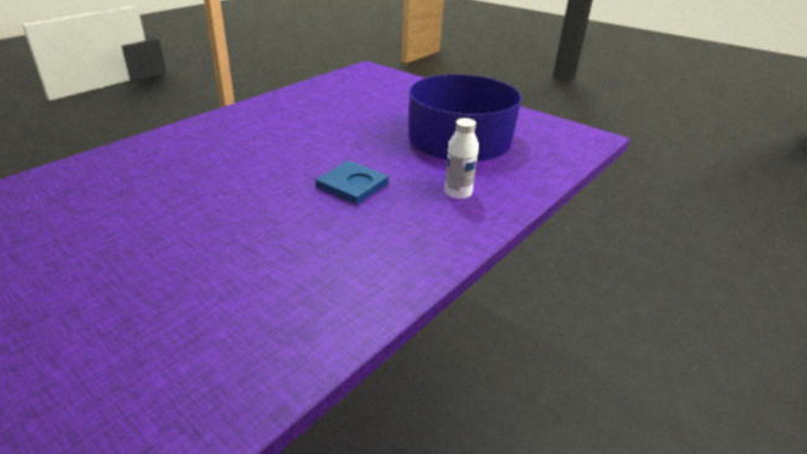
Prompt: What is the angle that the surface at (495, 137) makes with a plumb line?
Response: About 3°.

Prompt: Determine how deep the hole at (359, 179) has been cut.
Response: About 0.6 cm.

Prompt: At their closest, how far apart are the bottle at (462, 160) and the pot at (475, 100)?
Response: About 8.4 cm.

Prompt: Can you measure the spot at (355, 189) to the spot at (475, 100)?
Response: About 42.8 cm.

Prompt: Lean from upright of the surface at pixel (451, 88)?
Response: About 2°.

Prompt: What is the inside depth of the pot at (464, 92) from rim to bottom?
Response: About 9.4 cm.

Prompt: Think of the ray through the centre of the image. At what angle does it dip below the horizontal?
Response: About 35°.

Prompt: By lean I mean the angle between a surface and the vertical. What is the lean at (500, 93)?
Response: About 2°.

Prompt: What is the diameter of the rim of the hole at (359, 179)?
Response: About 4.6 cm.

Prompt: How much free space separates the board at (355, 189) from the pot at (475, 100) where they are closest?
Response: About 14.0 cm.

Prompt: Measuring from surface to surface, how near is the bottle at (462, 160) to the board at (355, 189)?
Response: About 10.0 cm.

